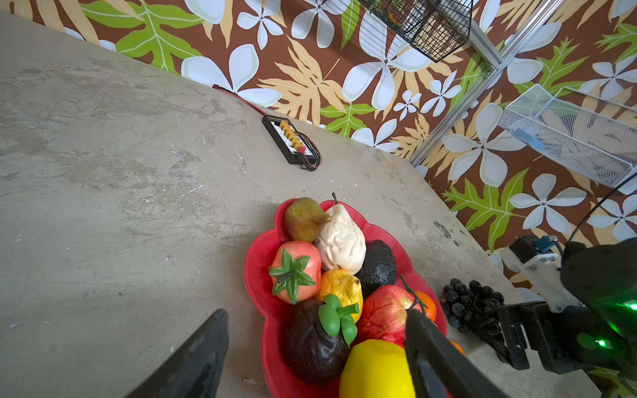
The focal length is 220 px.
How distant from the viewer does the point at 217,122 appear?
1.368ft

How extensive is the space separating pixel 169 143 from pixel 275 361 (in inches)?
11.93

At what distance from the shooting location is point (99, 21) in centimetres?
40.6

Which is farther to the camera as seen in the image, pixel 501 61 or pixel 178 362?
pixel 501 61

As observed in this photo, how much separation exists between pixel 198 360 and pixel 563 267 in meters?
0.337

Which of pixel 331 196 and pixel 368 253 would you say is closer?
pixel 368 253

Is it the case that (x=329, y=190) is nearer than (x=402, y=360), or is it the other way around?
(x=402, y=360)

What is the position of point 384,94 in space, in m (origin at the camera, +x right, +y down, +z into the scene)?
(0.209, -0.296, 0.695)

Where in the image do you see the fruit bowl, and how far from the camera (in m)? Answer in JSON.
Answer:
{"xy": [257, 252], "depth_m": 0.219}

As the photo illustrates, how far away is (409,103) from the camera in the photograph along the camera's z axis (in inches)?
29.60

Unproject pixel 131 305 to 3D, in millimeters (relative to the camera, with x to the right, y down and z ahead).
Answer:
(-153, 84, 184)

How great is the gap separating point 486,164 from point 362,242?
696mm

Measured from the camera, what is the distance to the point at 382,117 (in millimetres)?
753

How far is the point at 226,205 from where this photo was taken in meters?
0.300

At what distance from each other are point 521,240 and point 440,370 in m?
0.351

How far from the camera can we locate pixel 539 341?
0.873 feet

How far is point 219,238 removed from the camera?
0.262 metres

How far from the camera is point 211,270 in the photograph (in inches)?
9.22
